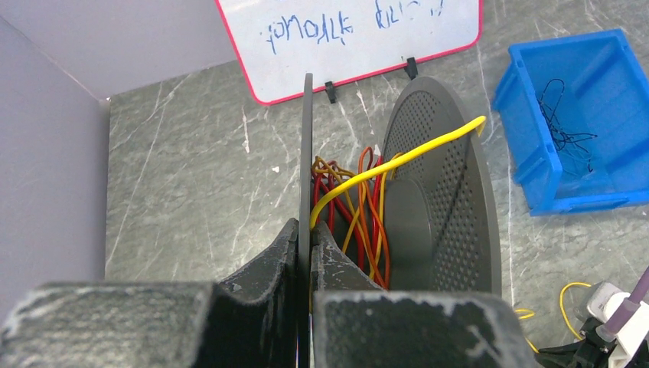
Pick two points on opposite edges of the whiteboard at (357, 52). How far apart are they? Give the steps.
True size ≈ 38.0 cm
Edges: (236, 52), (451, 52)
Size in the image = 451 - 236 = 215 px
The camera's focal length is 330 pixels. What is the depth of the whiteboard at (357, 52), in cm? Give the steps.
Depth = focal length · true size / size in the image = 330 · 38.0 / 215 = 58.3 cm
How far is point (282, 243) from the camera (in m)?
0.110
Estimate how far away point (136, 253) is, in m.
0.563
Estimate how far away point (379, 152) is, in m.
0.570
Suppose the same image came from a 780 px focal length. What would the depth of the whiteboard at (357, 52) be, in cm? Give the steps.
Depth = focal length · true size / size in the image = 780 · 38.0 / 215 = 137.9 cm
